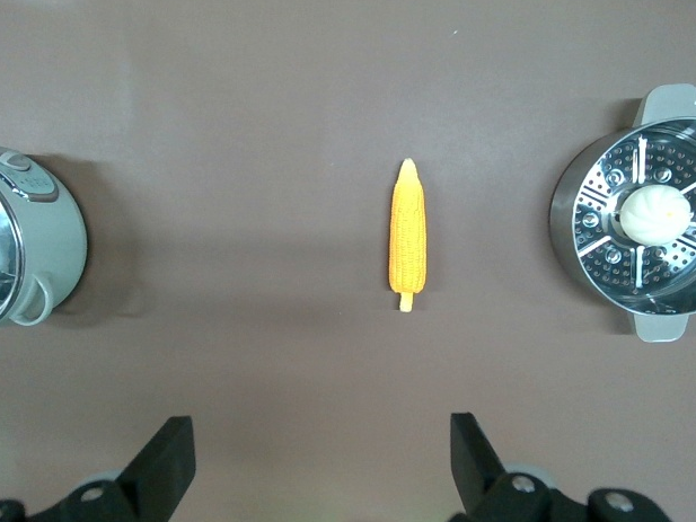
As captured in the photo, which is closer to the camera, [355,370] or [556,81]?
[556,81]

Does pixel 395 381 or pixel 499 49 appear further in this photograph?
pixel 395 381

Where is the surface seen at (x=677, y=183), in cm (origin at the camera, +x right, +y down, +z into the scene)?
(42.6, -10.1, 55.5)

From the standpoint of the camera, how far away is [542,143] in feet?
1.90

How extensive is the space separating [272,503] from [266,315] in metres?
0.32

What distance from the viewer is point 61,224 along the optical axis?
60.5 cm

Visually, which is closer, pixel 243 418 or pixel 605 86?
pixel 605 86

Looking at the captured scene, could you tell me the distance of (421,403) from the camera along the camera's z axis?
65.6cm

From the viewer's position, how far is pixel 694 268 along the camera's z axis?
0.56 metres

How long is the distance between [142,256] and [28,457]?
42.4cm

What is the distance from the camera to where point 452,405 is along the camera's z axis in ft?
2.14

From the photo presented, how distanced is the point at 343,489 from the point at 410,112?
584 millimetres

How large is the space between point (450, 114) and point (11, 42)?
636 mm

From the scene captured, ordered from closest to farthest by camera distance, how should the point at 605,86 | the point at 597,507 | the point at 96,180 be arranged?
the point at 597,507
the point at 605,86
the point at 96,180

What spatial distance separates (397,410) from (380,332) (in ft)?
0.42

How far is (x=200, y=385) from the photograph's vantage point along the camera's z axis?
0.69 m

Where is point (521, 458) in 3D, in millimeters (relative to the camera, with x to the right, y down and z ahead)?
(263, 299, 654)

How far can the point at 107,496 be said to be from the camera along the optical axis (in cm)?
10.3

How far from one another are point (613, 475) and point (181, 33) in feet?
2.94

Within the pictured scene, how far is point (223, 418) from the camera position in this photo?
0.69 meters

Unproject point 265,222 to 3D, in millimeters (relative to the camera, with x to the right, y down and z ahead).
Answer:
(-119, -56, 636)

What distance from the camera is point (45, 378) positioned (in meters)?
0.72

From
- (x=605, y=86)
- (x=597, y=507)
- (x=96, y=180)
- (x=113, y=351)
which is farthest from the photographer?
(x=113, y=351)
